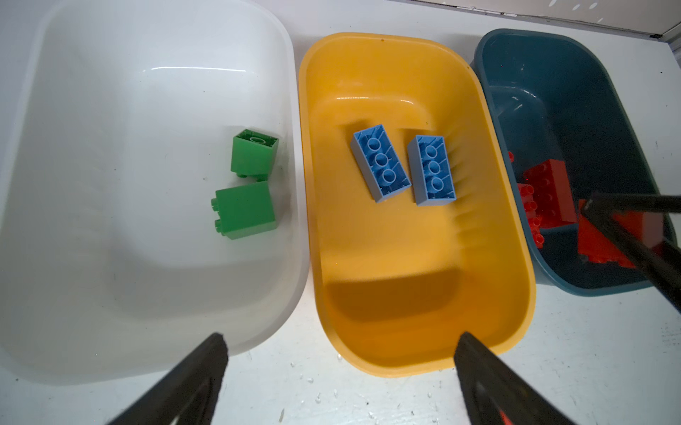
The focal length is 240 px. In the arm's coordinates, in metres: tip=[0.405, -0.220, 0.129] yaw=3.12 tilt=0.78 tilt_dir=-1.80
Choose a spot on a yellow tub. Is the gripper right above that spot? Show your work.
Yellow tub: at (386, 258)
Going straight down, the gripper lands at: (319, 325)
Gap right in the picture ≈ 0.070 m
Gap up in the picture ≈ 0.045 m
Picture right, in the arm's axes = (cos(yaw), sin(yaw)) = (cos(3.12), sin(3.12)) = (-1.000, 0.022)
Picture up, in the arm's axes = (-sin(yaw), cos(yaw)) = (-0.022, -1.000)
Move = gap right * picture right + gap up * picture up = 0.070 * (-1.000, 0.022) + 0.045 * (-0.022, -1.000) = (-0.071, -0.043) m
New position = tip + move = (0.405, -0.220) + (-0.071, -0.043) = (0.334, -0.263) m
Distance to move = sqrt((-0.071)^2 + (-0.043)^2) = 0.083 m
Lined up (within 0.02 m)? 0.083 >= 0.02, so no
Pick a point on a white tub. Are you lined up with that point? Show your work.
White tub: at (73, 110)
Going straight down, the gripper lands at: (319, 325)
Gap right in the picture ≈ -0.176 m
Gap up in the picture ≈ 0.134 m
Picture right, in the arm's axes = (cos(yaw), sin(yaw)) = (cos(3.12), sin(3.12)) = (-1.000, 0.022)
Picture up, in the arm's axes = (-sin(yaw), cos(yaw)) = (-0.022, -1.000)
Move = gap right * picture right + gap up * picture up = -0.176 * (-1.000, 0.022) + 0.134 * (-0.022, -1.000) = (0.173, -0.138) m
New position = tip + move = (0.405, -0.220) + (0.173, -0.138) = (0.578, -0.358) m
Distance to move = sqrt(0.173^2 + (-0.138)^2) = 0.221 m
Lined up (within 0.02 m)? 0.221 >= 0.02, so no
